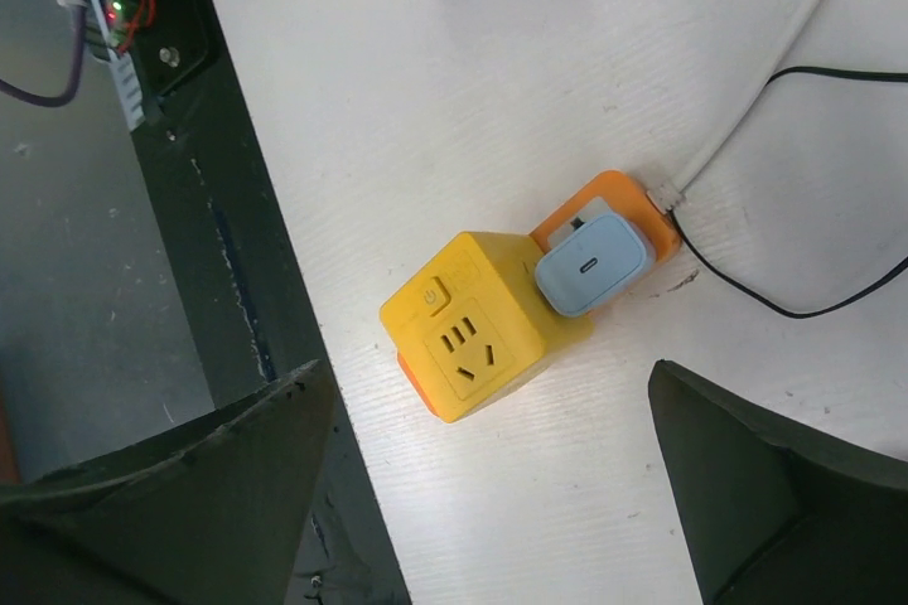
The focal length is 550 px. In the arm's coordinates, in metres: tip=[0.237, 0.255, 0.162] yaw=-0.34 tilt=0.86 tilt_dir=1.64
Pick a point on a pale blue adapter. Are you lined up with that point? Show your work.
Pale blue adapter: pixel (598, 261)
Spot straight below the gripper: (574, 332)
Error right in the image ≈ 0.010 m
Error up in the image ≈ 0.028 m
Image right, in the arm's axes = (cos(yaw), sin(yaw)) = (cos(-0.34), sin(-0.34)) = (0.943, -0.333)
Image up, in the arm's axes = (-sin(yaw), cos(yaw)) = (0.333, 0.943)
Move = error right × image right + error up × image up = 0.010 × (0.943, -0.333) + 0.028 × (0.333, 0.943) = (0.019, 0.023) m
Target = tip + move = (0.237, 0.255) + (0.019, 0.023) = (0.256, 0.278) m
Length of the move = √(0.019² + 0.023²) = 0.030 m
Lined up (within 0.02 m)? 0.030 ≥ 0.02, so no
